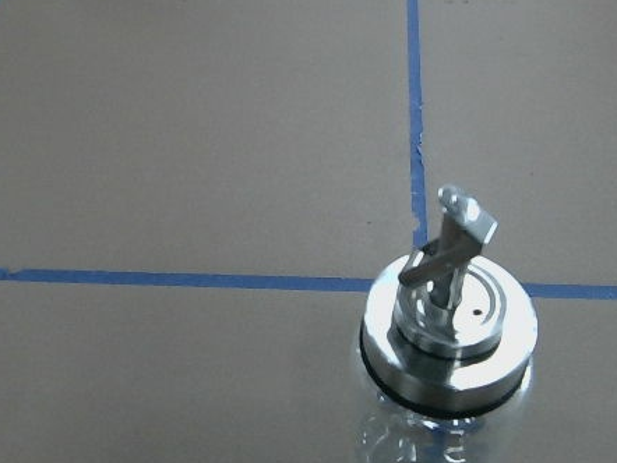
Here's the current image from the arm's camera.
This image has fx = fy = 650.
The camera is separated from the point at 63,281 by 41 cm.
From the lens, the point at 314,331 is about 38 cm away.
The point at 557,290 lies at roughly 39 cm from the camera.
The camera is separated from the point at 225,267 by 42 cm.
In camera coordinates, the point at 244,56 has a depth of 56 cm.
